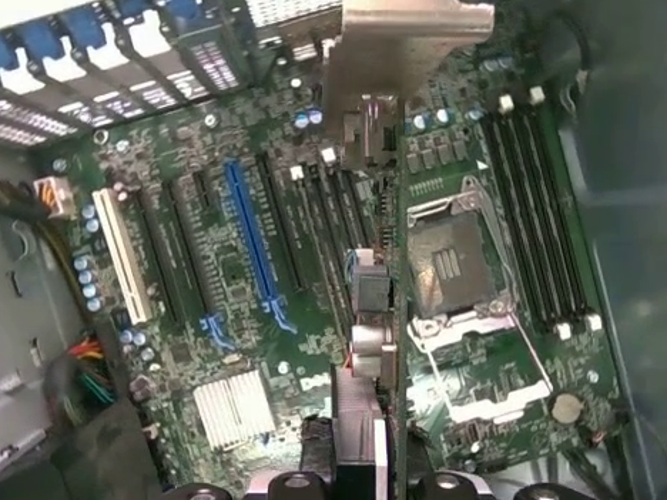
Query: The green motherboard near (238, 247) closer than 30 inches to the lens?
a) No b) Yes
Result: b) Yes
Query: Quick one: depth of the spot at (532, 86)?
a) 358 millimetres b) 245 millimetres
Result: a) 358 millimetres
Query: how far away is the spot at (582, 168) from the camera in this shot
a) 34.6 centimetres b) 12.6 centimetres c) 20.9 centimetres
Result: a) 34.6 centimetres
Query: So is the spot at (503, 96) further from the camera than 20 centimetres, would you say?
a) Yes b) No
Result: a) Yes
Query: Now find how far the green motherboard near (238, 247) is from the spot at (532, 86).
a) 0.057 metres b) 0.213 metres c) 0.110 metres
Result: b) 0.213 metres
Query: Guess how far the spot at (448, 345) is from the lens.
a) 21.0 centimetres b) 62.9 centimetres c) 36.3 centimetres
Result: c) 36.3 centimetres
